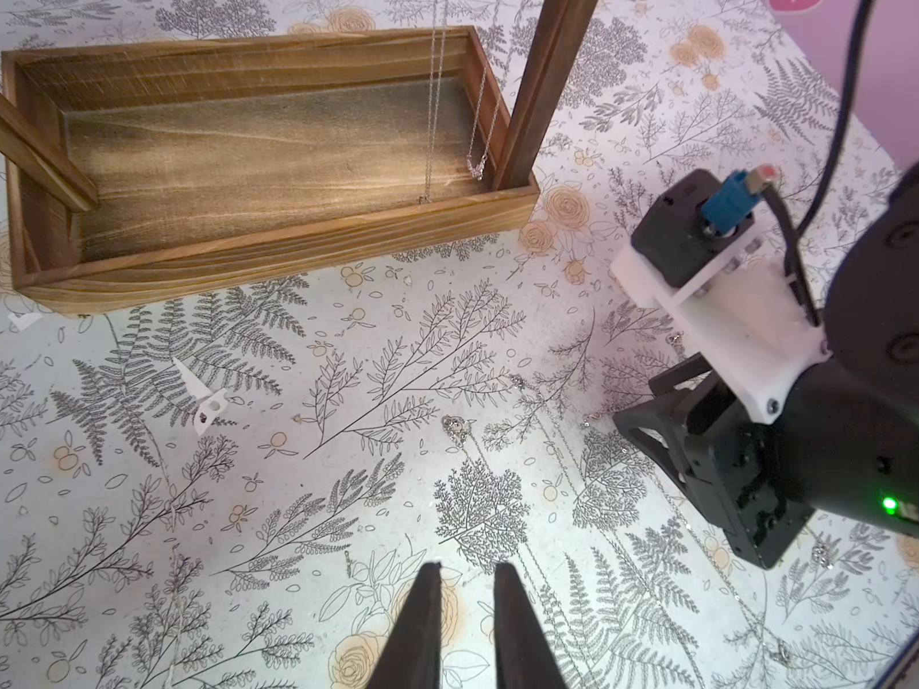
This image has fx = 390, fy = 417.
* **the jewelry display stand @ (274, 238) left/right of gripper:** Left.
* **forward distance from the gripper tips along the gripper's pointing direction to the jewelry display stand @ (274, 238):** 16.8 centimetres.
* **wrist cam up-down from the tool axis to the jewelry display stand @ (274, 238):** Up 4.5 centimetres.
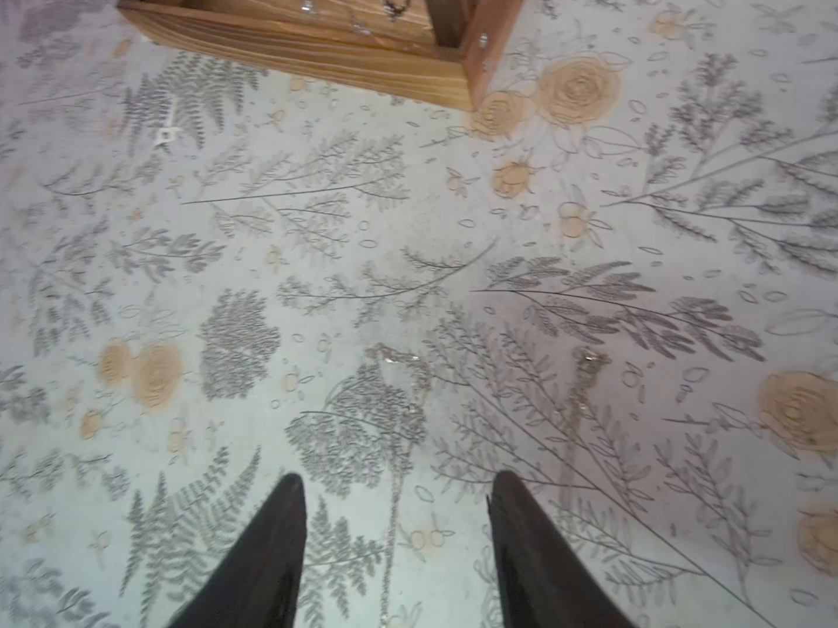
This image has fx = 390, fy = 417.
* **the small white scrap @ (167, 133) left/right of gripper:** Left.
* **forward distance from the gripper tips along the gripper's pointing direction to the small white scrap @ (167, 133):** 22.7 centimetres.
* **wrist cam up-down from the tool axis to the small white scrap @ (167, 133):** Up 4.5 centimetres.
